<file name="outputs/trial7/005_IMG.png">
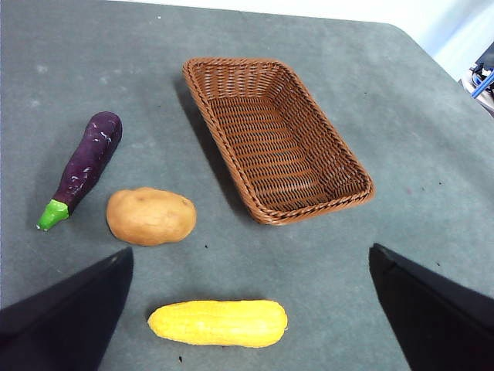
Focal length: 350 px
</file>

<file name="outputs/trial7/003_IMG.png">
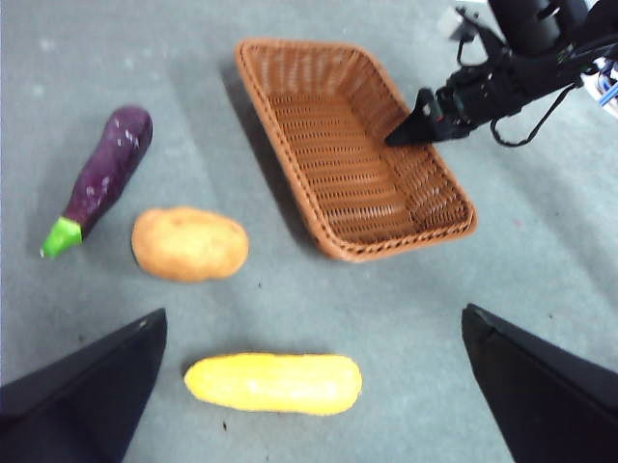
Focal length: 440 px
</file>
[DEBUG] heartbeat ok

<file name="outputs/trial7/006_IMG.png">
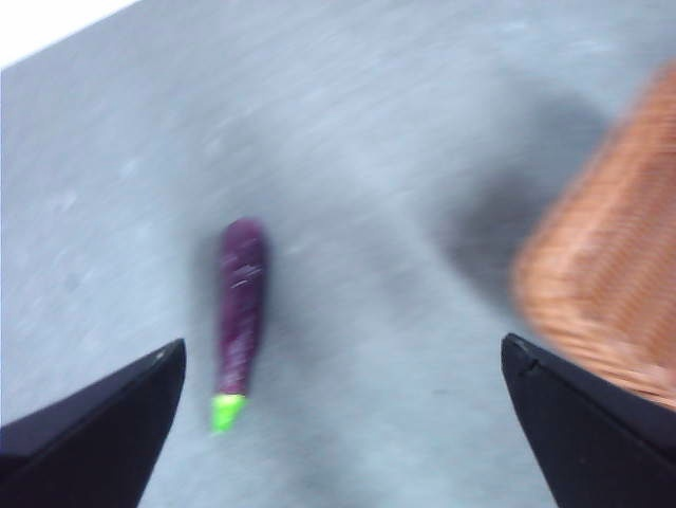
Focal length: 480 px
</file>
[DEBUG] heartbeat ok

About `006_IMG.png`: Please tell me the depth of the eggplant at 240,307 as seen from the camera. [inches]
15.0
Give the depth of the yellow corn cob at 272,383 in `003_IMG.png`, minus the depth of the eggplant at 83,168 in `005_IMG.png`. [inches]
-2.6
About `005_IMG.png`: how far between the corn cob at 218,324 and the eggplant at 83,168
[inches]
8.7
